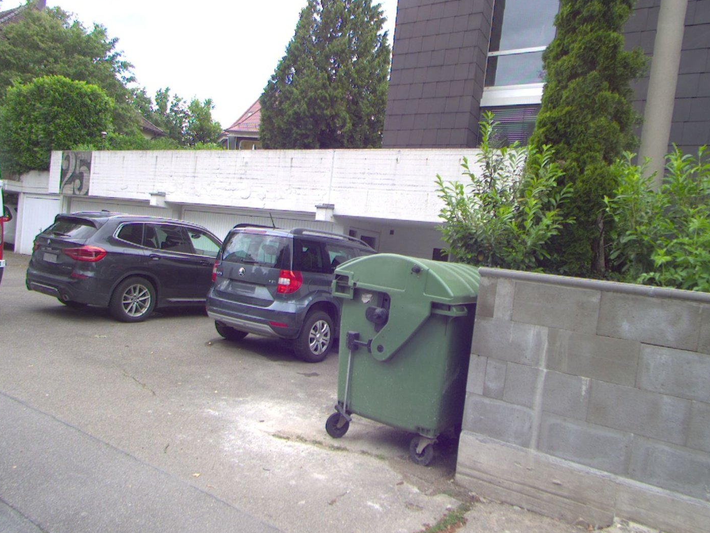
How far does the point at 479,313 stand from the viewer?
3.29m

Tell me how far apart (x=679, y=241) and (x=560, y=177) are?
1.14m

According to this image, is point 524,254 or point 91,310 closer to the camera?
point 524,254

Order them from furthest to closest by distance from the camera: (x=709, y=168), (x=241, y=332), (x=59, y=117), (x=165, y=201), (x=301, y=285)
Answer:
(x=59, y=117)
(x=165, y=201)
(x=241, y=332)
(x=301, y=285)
(x=709, y=168)

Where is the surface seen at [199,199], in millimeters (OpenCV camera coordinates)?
(-3901, -1611, 12565)

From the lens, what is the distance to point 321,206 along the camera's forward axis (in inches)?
421

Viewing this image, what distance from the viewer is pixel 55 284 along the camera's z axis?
730cm

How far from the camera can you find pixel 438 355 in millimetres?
3409

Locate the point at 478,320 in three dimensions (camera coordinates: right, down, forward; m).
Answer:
(0.82, 0.34, 3.30)

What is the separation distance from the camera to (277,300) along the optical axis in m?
6.19

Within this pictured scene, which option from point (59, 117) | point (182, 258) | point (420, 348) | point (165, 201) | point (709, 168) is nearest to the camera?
point (420, 348)

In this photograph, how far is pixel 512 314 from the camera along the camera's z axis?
321 centimetres

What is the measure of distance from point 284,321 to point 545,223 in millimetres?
3165

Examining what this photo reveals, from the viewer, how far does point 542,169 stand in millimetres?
5172

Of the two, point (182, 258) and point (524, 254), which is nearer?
point (524, 254)

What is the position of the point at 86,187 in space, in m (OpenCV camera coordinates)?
(-8.09, -2.28, 15.10)

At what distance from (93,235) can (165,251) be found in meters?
1.18

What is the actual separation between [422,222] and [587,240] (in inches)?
189

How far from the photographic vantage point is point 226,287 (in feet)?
21.8

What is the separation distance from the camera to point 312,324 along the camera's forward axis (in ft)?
20.9

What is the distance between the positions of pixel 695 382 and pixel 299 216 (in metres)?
9.68

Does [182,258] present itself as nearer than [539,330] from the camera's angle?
No

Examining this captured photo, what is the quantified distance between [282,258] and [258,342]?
190 centimetres
